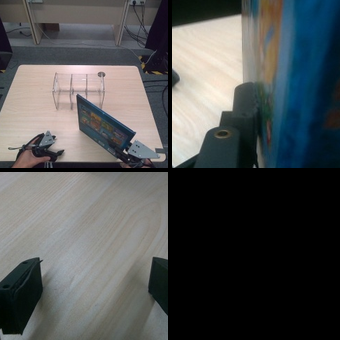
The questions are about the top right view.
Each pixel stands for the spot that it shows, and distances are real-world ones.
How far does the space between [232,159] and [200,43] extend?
1.531ft

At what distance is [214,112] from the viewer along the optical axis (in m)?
0.29

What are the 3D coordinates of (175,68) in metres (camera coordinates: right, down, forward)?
(-0.150, -0.029, 0.386)

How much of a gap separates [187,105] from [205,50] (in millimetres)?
196

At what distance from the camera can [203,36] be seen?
535mm

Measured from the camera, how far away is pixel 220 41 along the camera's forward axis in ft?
1.67

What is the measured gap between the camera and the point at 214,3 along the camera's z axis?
1.33 meters

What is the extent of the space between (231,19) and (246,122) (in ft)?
2.09

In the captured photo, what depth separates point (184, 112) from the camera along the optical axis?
0.28m

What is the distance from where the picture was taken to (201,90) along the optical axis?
33.0 cm

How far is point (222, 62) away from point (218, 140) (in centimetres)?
35.7

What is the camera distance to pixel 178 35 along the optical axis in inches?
20.94

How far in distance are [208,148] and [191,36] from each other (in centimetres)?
51.1

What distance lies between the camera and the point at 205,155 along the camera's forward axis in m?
0.06

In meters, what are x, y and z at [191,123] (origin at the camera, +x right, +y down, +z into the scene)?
(-0.084, 0.051, 0.267)

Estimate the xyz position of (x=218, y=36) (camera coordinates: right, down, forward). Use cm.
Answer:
(-9.5, -12.2, 54.0)

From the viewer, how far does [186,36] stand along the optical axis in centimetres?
53.0

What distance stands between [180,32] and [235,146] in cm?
54.5
